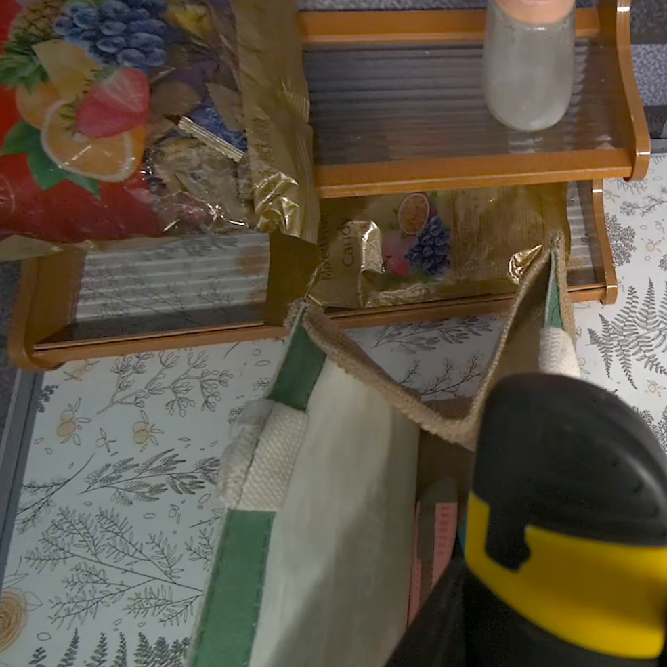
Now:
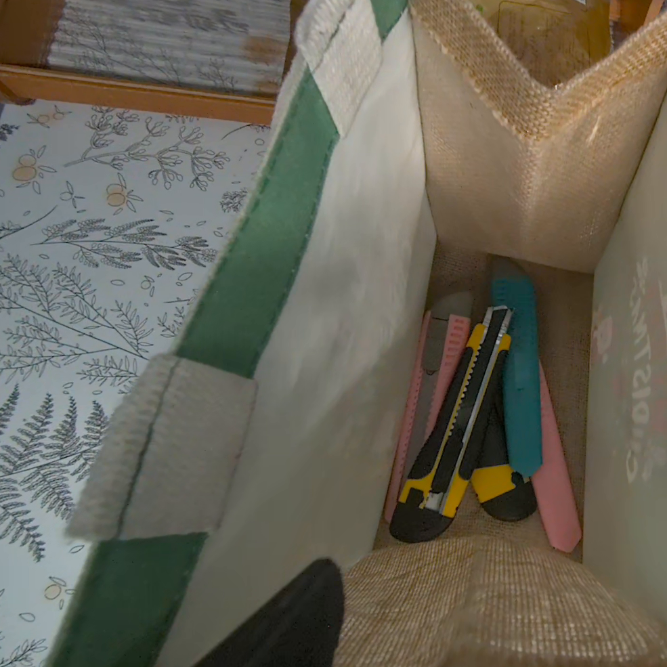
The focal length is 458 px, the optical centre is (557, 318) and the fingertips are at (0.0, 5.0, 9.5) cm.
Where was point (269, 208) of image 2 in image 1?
[211, 644]
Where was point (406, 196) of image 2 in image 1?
[371, 451]
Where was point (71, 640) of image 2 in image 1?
out of view
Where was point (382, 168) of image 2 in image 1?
[335, 465]
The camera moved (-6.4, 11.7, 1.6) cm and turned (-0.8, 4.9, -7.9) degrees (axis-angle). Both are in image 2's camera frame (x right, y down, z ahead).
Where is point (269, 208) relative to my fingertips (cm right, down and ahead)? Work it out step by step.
Match in image 1: (211, 644)
Lens distortion: small
Corrected for the turn = (211, 644) rotated by (0.8, -4.9, 7.9) degrees = (103, 602)
Disparity in y = 602 - 208 = 394 px
Pixels from centre = 602 - 318 = 284 px
Depth = (focal length × move down - pixels from centre × move ahead) / disparity = (458 × 11.7 - 284 × 1.6) / 394 = (5358.6 - 454.4) / 394 = 4904.2 / 394 = 12.4 cm
Right of the camera ≈ -7.8 cm
Down from the camera ≈ -2.8 cm
From the fingertips = (right, down, depth) - fingertips = (-7.8, -2.8, 12.4) - (0.0, 5.0, 9.5) = (-7.8, -7.8, 2.9) cm
Would the fingertips close on that exact spot? no
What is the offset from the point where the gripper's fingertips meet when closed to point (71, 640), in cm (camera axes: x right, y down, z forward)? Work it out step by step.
Match in image 1: out of view, so can't triangulate
Depth by eye ≈ 9.1 cm
Right of the camera ≈ -9.7 cm
Down from the camera ≈ 6.0 cm
From the fingertips = (right, down, depth) - fingertips = (-9.7, 6.0, 9.1) - (0.0, 5.0, 9.5) = (-9.7, 1.0, -0.4) cm
Would the fingertips close on that exact spot? no
